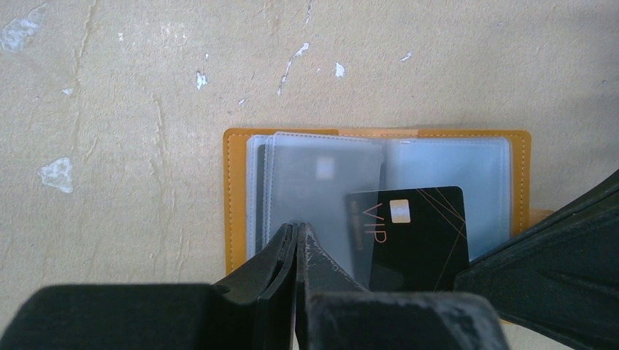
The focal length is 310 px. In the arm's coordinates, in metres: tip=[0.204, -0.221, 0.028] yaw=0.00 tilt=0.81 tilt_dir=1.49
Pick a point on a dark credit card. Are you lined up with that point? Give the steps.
Dark credit card: pixel (406, 226)
Spot straight below the gripper: (296, 224)
Offset right in the image ~ 0.053 m
Offset up in the image ~ 0.002 m
Image right, in the arm's axes = (cos(yaw), sin(yaw)) = (cos(0.00), sin(0.00)) = (1.000, 0.000)
Image up, in the arm's axes = (-sin(yaw), cos(yaw)) = (0.000, 1.000)
Move = offset right * image right + offset up * image up = 0.053 * (1.000, 0.000) + 0.002 * (0.000, 1.000) = (0.053, 0.002) m
Goal = tip + move = (0.204, -0.221) + (0.053, 0.002) = (0.257, -0.219) m
Distance to move = sqrt(0.053**2 + 0.002**2) = 0.053 m
Lined up (within 0.02 m)? 0.053 >= 0.02, so no
